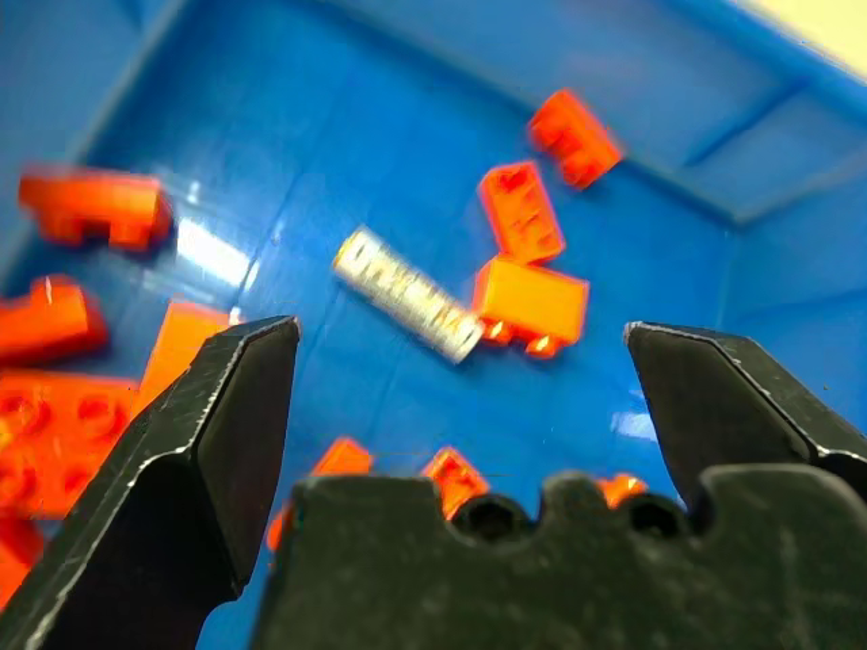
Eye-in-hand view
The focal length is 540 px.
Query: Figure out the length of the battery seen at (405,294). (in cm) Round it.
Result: 5
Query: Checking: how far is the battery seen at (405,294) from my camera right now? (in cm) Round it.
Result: 16
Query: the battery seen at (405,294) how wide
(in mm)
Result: 16
